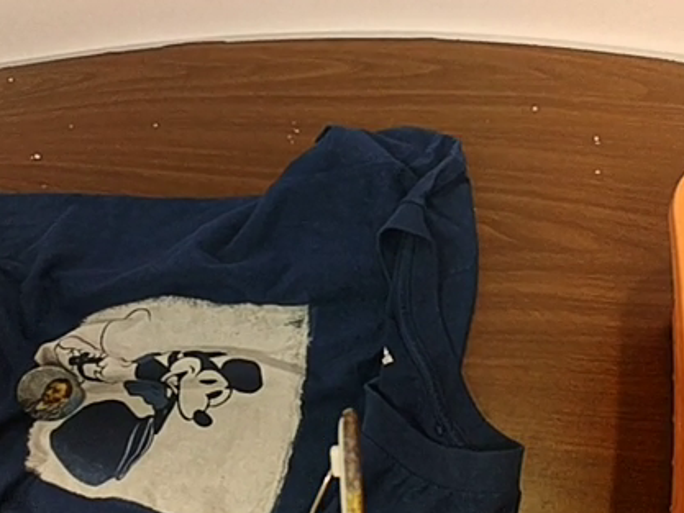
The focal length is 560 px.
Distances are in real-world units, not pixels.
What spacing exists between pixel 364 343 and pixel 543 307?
0.11m

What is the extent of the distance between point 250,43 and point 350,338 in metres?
0.37

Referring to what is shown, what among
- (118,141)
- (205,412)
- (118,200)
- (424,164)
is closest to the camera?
(205,412)

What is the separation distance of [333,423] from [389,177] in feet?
0.53

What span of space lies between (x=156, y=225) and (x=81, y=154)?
152 millimetres

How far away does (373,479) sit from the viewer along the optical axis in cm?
26.2

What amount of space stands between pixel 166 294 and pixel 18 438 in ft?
0.47

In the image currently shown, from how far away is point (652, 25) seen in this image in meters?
0.46

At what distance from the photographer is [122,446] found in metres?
0.31

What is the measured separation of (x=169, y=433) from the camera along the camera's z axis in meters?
0.31

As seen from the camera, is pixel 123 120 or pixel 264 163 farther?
pixel 123 120

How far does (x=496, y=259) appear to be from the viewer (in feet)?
1.16

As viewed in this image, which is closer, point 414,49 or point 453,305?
point 453,305

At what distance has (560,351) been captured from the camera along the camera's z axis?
31.1cm

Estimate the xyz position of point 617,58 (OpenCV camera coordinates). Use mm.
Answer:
(260, -189, 461)

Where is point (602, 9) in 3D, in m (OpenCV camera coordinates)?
(0.251, -0.241, 0.464)

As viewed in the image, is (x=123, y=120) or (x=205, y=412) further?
(x=123, y=120)

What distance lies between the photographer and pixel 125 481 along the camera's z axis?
0.952 ft

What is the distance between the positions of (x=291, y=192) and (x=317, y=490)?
18.8 cm

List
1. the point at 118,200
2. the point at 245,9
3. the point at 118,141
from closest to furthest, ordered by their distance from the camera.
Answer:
the point at 118,200, the point at 118,141, the point at 245,9

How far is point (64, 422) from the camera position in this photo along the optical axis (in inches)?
12.77

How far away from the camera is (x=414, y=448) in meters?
0.27

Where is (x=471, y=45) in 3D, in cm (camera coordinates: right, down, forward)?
(12.3, -20.2, 49.7)
